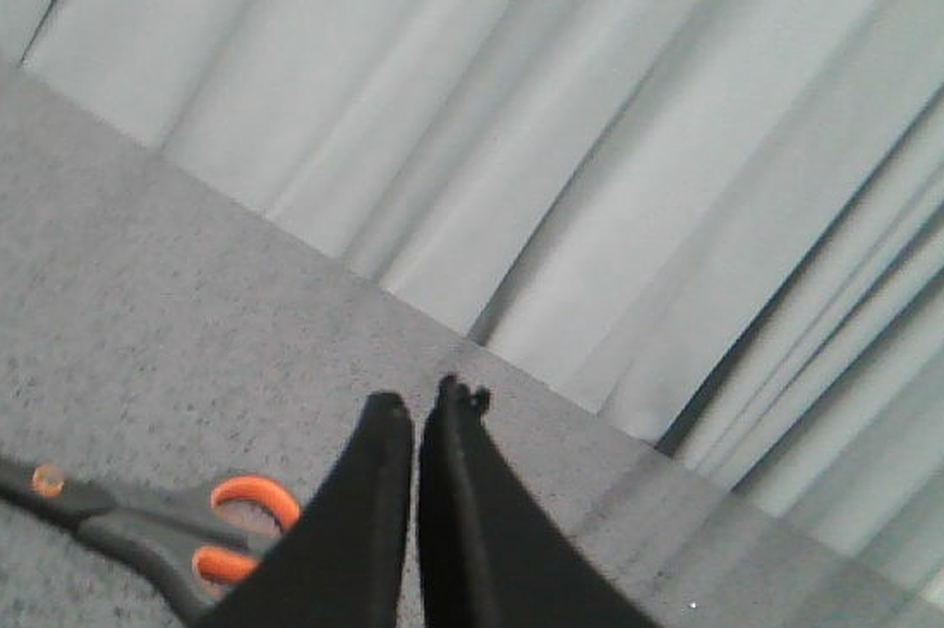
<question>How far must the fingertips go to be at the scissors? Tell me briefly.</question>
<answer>21.3 centimetres.</answer>
